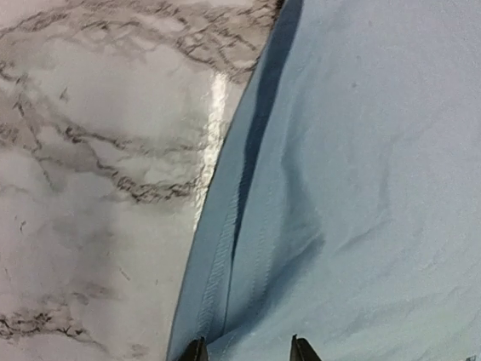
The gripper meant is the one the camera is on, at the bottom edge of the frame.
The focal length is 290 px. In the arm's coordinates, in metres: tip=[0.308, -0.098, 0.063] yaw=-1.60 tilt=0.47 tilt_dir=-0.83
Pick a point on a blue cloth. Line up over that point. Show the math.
Blue cloth: pixel (355, 233)
Spot straight below the gripper: (212, 293)
Offset right in the image ≈ 0.093 m
Offset up in the image ≈ 0.023 m
Image right, in the arm's axes = (cos(yaw), sin(yaw)) = (cos(-1.60), sin(-1.60)) = (-0.029, -1.000)
Image up, in the arm's axes = (-sin(yaw), cos(yaw)) = (1.000, -0.029)
Move = offset right * image right + offset up * image up = 0.093 * (-0.029, -1.000) + 0.023 * (1.000, -0.029) = (0.020, -0.094) m
New position = tip + move = (0.308, -0.098) + (0.020, -0.094) = (0.328, -0.192) m
Length of the move = sqrt(0.020^2 + (-0.094)^2) = 0.096 m
Lined up before the move (within 0.02 m)? 0.096 >= 0.02, so no
